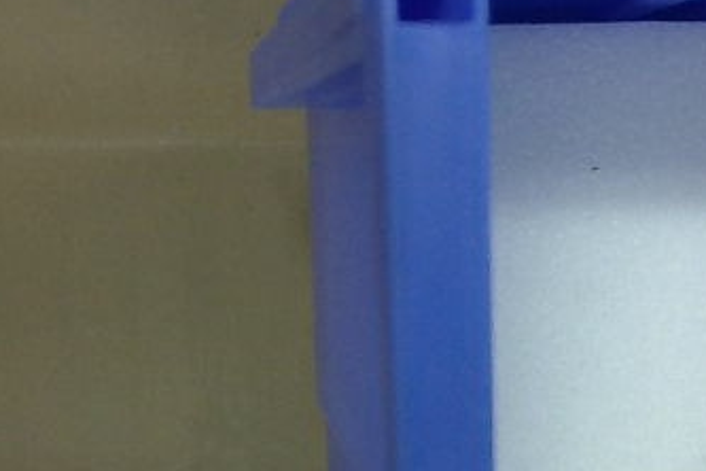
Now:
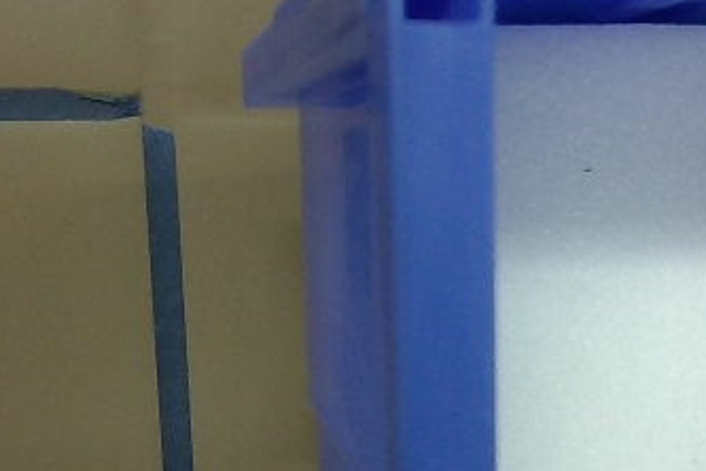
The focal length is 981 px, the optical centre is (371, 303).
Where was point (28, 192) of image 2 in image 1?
out of view
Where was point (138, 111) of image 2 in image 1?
out of view
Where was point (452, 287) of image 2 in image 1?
moved
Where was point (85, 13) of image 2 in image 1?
out of view
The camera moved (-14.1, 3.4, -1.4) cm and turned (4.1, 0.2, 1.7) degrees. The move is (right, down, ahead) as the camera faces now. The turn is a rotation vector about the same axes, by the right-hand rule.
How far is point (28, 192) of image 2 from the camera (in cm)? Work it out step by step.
Same point in image 1: out of view, so can't triangulate
Depth: about 31.2 cm
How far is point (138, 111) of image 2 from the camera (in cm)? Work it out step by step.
Same point in image 1: out of view, so can't triangulate
Depth: about 31.1 cm
